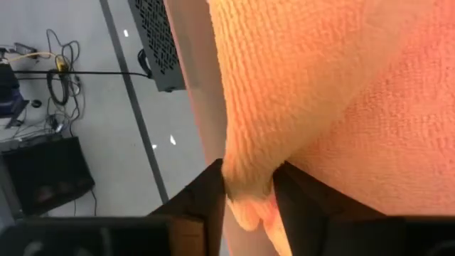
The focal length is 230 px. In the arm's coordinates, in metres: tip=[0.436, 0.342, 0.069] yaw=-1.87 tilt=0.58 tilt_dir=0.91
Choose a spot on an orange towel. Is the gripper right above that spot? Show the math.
Orange towel: pixel (248, 186)
Where the gripper would land: (250, 170)
Error right in the picture ≈ 0.007 m
Error up in the picture ≈ -0.001 m
Picture right, in the arm's axes = (cos(yaw), sin(yaw)) = (cos(-1.87), sin(-1.87)) = (-0.295, -0.956)
Picture up, in the arm's axes = (-sin(yaw), cos(yaw)) = (0.956, -0.295)
Move = error right × picture right + error up × picture up = 0.007 × (-0.295, -0.956) + (-0.001) × (0.956, -0.295) = (-0.003, -0.006) m
Target = tip + move = (0.436, 0.342) + (-0.003, -0.006) = (0.433, 0.336) m
Distance to move = √((-0.003)² + (-0.006)²) = 0.007 m
Lined up (within 0.02 m)? 0.007 < 0.02, so yes
